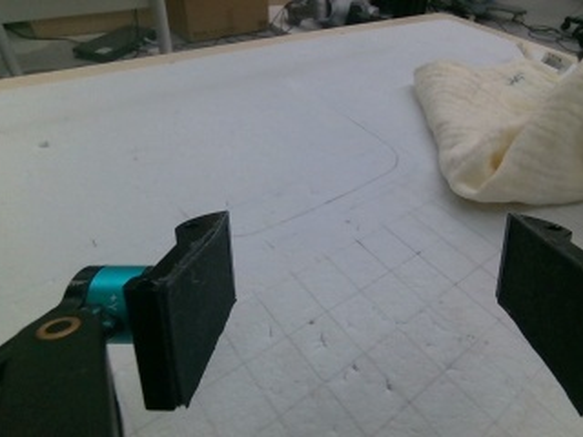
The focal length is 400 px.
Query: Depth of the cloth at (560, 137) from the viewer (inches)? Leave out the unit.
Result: 8.1
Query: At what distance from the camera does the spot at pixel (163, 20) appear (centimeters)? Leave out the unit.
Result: 172.0
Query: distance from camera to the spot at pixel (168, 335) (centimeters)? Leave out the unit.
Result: 7.0
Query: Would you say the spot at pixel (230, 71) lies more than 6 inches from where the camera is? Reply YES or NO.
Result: YES
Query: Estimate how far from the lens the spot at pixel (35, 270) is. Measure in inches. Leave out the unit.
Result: 7.2
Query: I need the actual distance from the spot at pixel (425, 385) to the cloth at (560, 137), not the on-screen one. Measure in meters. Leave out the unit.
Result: 0.160
